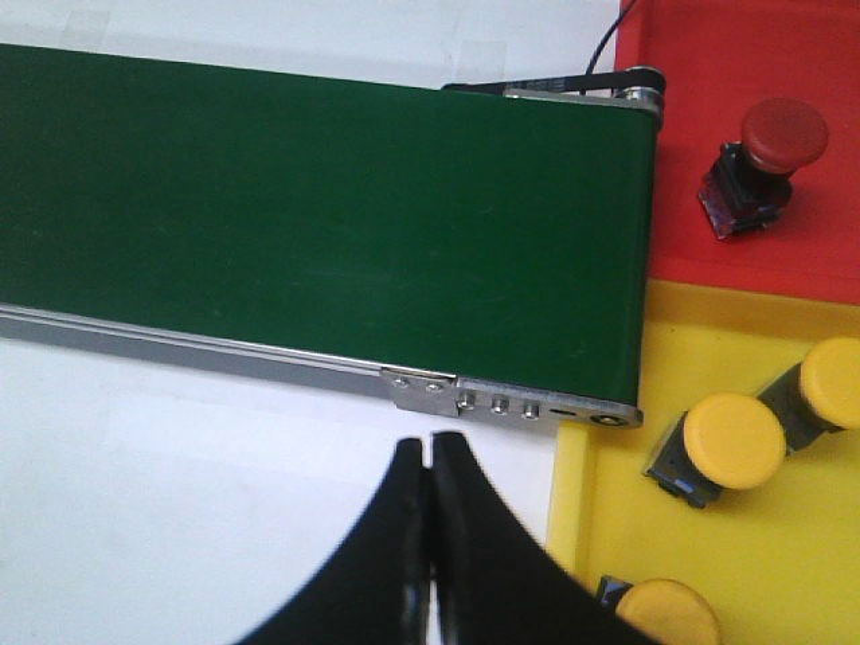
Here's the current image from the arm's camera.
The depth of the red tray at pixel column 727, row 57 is 0.423 m.
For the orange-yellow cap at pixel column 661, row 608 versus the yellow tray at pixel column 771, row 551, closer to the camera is the orange-yellow cap.
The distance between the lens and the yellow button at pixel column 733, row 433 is 0.264 m.
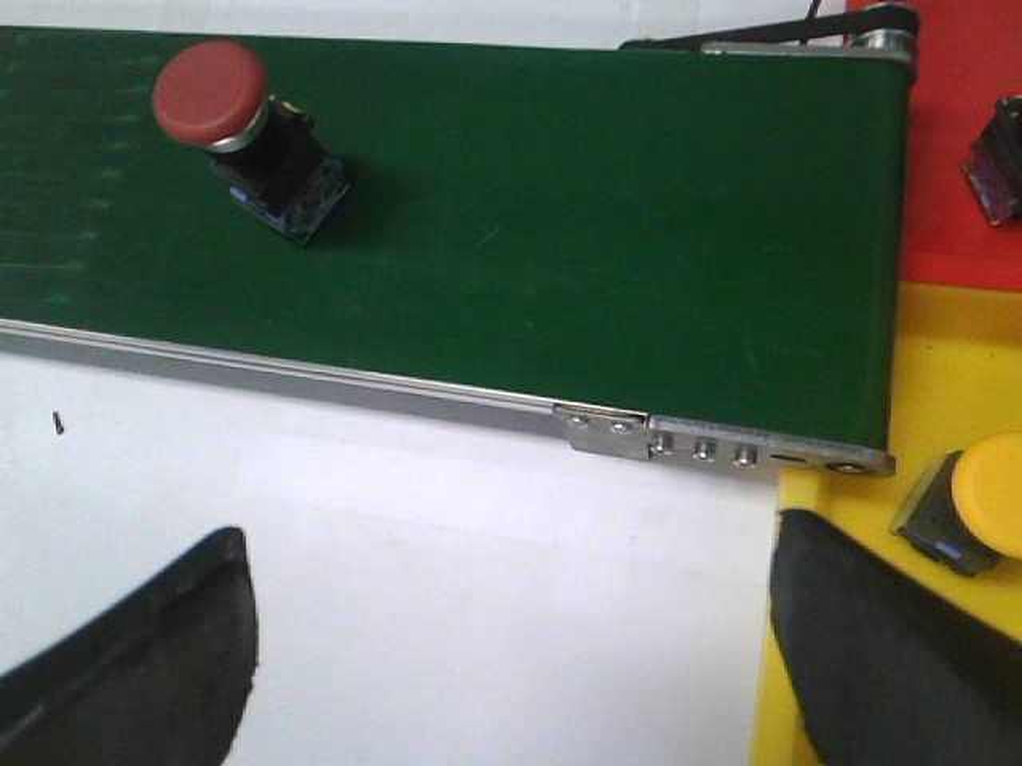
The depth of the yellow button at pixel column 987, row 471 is 0.242 m.
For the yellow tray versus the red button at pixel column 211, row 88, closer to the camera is the red button.
